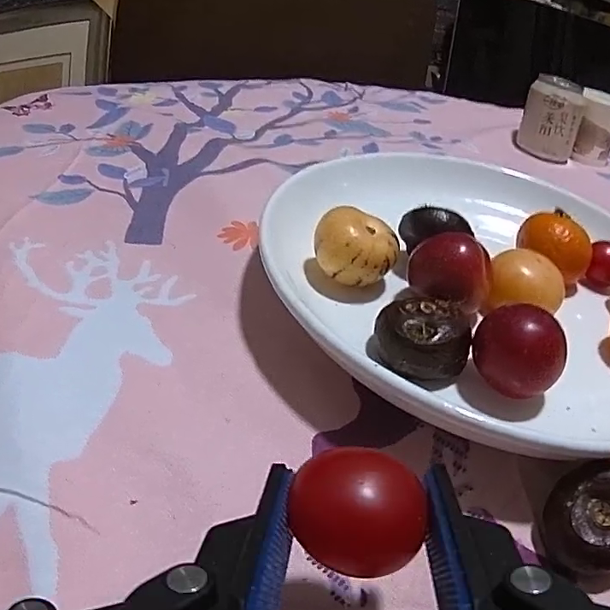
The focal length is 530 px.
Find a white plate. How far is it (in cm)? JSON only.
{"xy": [603, 407], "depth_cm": 21.7}
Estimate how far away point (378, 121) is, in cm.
51.4
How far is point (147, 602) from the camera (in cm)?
7.1
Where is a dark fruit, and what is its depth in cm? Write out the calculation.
Location: (423, 338)
Endpoints: (374, 333), (471, 343)
Apparent size = sqrt((471 - 374)^2 + (343 - 333)^2) = 98 px
Physical size: about 3.9 cm
Distance from the camera = focal length * physical size / apparent size = 530 * 3.9 / 98 = 21.1 cm
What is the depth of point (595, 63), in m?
1.213
